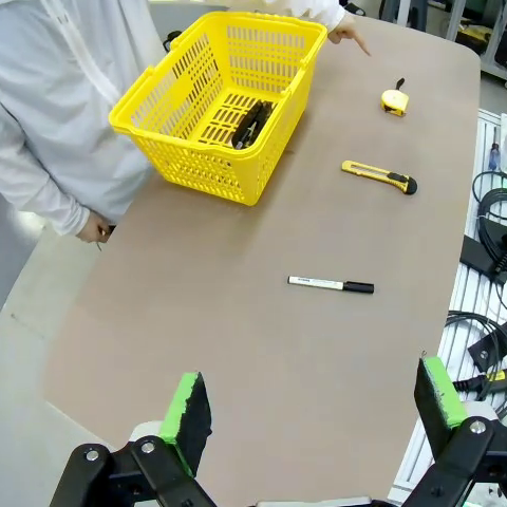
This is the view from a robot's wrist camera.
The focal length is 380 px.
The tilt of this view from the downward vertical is 26 deg.
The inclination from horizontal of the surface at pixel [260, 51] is 83 deg.
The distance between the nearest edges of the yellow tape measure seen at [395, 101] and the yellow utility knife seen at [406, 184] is 16 centimetres.
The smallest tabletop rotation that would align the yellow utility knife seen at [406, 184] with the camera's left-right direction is 27 deg.
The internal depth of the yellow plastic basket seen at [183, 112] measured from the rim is 18 centimetres.
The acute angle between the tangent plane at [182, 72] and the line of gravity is 8 deg.
